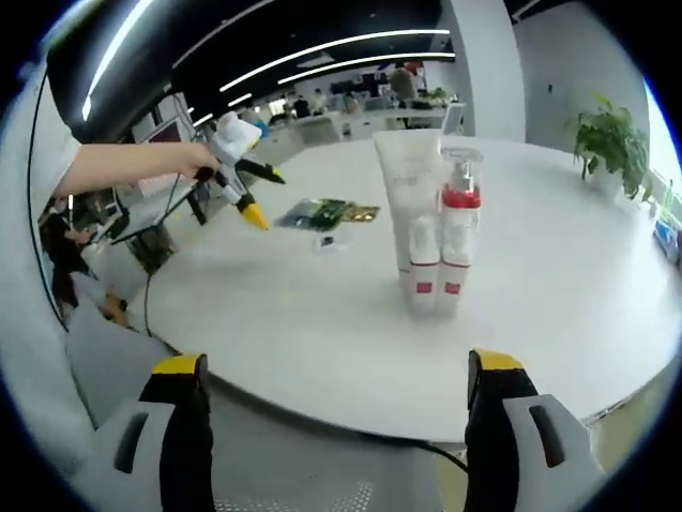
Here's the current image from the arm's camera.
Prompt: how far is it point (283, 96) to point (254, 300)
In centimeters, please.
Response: 597.3 centimeters

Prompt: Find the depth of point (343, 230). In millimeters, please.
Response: 417 millimeters

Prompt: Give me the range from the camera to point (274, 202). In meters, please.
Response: 0.609 meters

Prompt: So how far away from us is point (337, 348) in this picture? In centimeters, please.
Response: 23.5 centimeters

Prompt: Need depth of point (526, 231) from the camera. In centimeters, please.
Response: 30.4 centimeters

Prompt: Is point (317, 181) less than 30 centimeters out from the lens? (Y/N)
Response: N

